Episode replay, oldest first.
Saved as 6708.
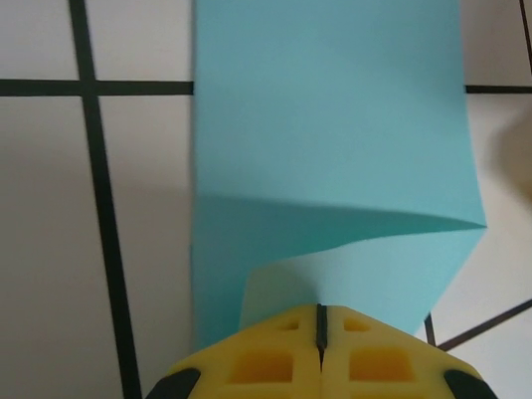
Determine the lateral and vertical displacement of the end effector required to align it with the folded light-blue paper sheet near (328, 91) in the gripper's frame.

0.00 m right and 0.04 m up

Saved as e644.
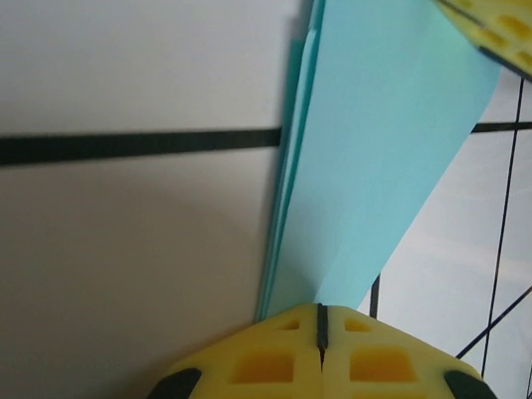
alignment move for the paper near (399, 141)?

0.02 m right and 0.03 m up

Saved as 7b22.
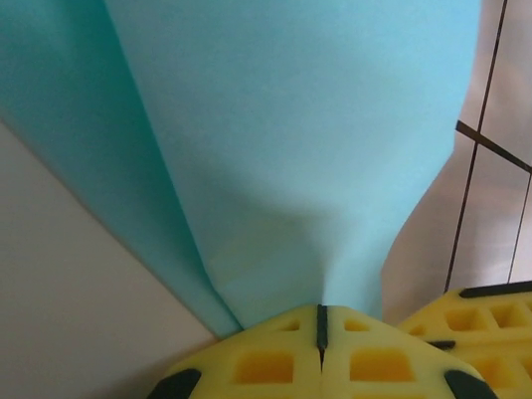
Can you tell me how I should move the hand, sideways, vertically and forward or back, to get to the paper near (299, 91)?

0.00 m left, 0.05 m up and 0.01 m forward

